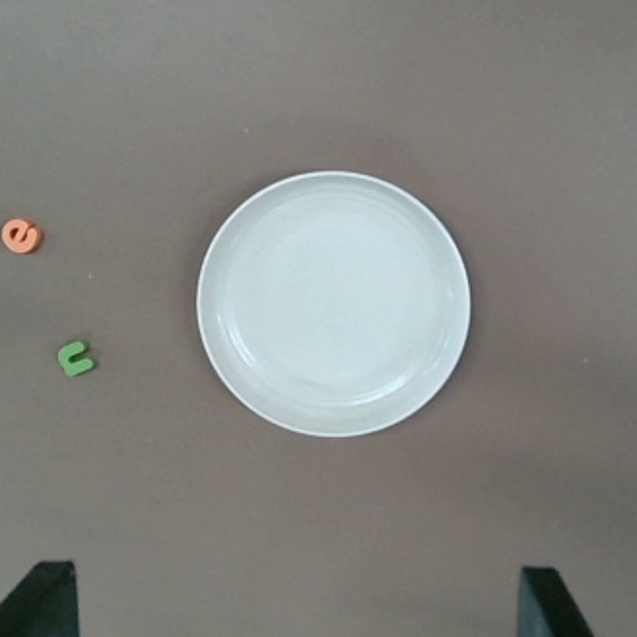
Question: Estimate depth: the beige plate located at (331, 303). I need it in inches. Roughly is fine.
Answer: 22

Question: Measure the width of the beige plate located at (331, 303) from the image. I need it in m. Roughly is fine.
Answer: 0.20

